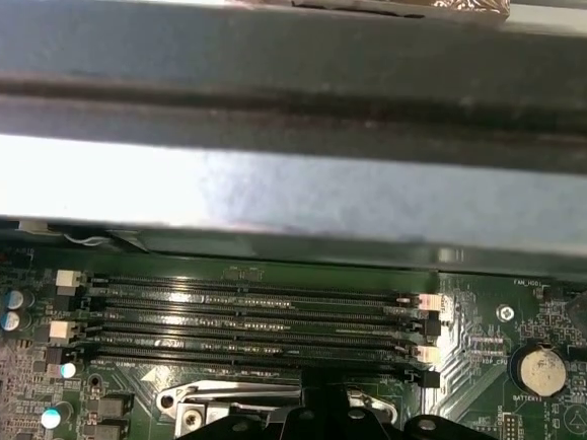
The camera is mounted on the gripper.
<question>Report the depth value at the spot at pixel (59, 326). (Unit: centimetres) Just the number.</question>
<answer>15.5</answer>
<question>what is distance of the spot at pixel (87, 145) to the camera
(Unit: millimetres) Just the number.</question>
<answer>33</answer>
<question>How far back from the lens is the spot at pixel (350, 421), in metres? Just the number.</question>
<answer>0.108</answer>
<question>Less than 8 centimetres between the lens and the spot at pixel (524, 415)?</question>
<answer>no</answer>
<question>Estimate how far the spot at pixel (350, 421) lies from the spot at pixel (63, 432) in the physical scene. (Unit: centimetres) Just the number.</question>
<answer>13.1</answer>
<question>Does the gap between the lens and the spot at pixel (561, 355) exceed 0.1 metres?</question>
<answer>yes</answer>
